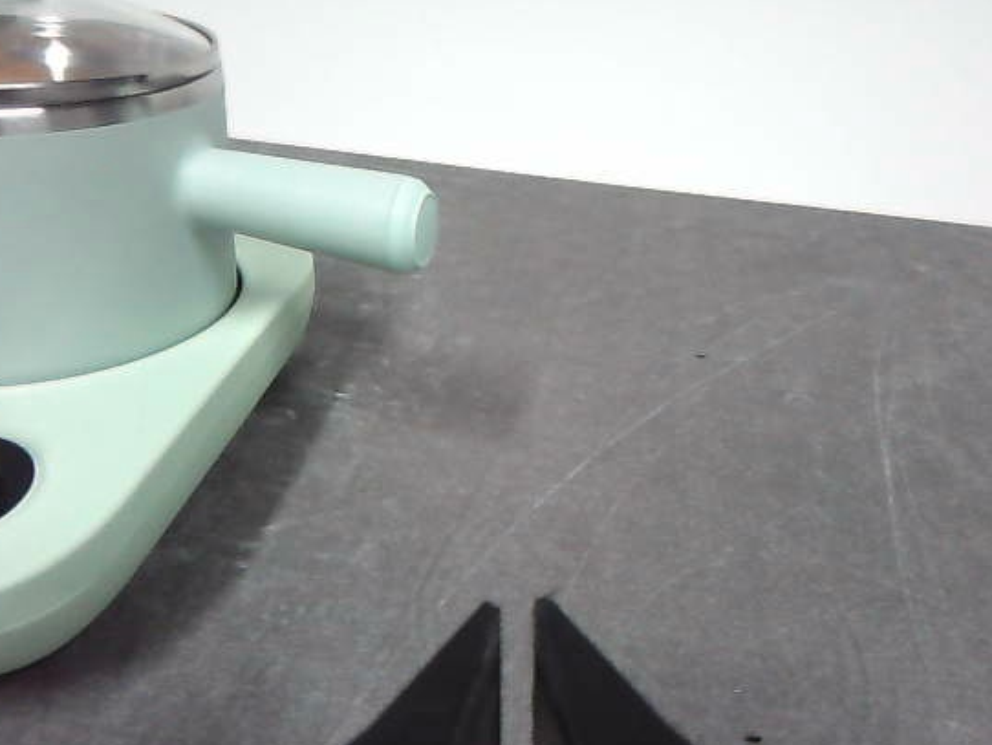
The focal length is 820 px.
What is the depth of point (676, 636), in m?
0.282
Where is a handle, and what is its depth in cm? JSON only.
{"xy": [363, 215], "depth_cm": 26.7}
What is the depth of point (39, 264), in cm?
25.5
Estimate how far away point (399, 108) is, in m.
0.695
